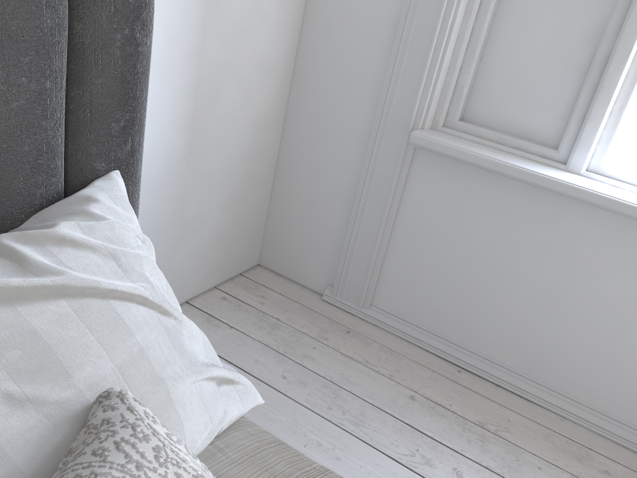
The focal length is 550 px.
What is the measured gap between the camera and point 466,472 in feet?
5.44

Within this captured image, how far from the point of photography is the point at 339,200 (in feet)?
7.46

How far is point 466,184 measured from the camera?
1.99 m

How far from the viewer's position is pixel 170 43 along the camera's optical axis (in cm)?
161

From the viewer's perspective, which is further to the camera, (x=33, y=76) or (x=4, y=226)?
(x=4, y=226)

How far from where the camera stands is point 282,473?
33.6 inches

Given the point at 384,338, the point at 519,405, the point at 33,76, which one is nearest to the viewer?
the point at 33,76

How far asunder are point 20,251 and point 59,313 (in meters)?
0.10

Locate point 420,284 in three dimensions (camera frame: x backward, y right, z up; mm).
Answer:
(-2187, 406, -186)

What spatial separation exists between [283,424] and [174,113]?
3.34 feet

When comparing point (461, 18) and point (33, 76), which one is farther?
point (461, 18)

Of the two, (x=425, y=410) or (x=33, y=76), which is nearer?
(x=33, y=76)

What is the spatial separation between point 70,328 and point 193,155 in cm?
126

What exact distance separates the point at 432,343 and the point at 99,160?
5.37ft

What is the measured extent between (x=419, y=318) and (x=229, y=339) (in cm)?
77

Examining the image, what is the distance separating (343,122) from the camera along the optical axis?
7.13 feet

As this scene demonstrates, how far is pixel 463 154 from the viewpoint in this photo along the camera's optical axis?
188 cm

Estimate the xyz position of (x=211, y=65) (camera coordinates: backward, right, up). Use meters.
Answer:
(-1.79, -0.35, 0.56)

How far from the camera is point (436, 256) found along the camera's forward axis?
6.96 ft

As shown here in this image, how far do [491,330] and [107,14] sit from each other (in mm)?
1743

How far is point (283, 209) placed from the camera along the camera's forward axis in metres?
2.43

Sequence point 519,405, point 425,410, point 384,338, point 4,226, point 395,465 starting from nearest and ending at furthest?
point 4,226 → point 395,465 → point 425,410 → point 519,405 → point 384,338

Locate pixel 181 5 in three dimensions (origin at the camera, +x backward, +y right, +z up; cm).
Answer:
(-159, -39, 67)
